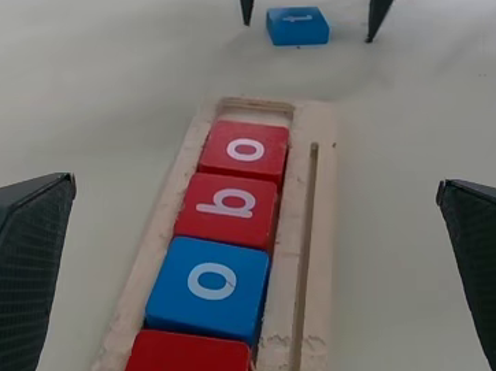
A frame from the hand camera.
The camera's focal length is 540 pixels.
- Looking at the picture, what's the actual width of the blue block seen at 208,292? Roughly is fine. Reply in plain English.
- 31 millimeters, roughly.
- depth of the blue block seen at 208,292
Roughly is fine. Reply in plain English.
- Somewhere near 155 millimeters.
